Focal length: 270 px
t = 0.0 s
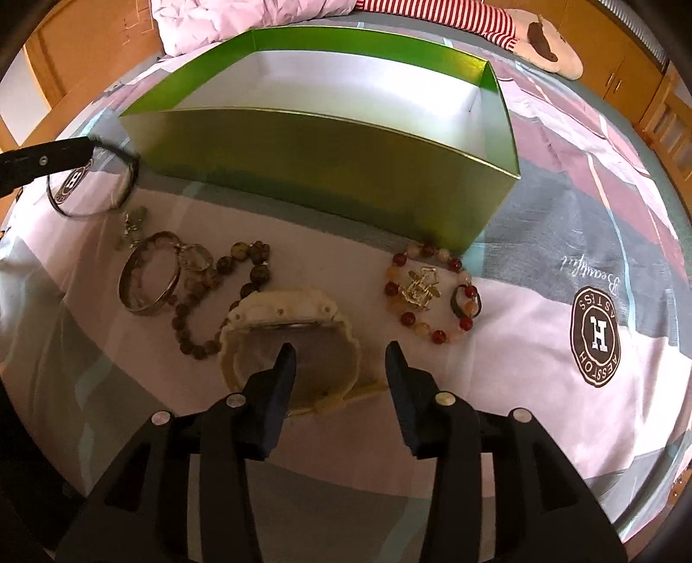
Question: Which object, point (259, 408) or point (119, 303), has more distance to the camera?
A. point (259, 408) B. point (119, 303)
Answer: B.

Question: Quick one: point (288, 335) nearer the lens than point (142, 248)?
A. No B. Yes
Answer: B.

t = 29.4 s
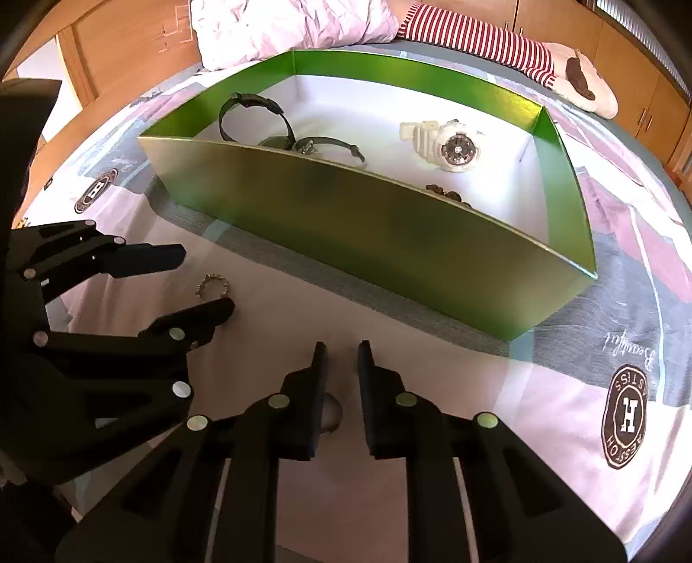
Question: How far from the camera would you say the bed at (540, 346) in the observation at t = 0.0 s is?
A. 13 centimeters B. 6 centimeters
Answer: A.

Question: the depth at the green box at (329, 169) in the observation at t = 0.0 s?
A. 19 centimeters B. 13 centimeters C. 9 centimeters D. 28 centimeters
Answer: B.

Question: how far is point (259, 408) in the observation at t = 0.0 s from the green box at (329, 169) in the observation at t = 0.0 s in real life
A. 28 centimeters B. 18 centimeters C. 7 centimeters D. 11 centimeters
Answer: D.

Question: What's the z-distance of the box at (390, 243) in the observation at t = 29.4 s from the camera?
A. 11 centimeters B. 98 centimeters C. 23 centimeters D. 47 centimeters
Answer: A.

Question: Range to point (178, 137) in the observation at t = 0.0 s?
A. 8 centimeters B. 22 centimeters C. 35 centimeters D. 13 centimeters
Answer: D.

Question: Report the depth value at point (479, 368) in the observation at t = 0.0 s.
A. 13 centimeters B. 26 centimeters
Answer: A.

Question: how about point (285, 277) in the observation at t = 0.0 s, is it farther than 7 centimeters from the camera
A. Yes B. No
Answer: A.

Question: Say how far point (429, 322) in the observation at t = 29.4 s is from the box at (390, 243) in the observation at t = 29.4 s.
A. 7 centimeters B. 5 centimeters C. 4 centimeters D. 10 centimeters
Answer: B.

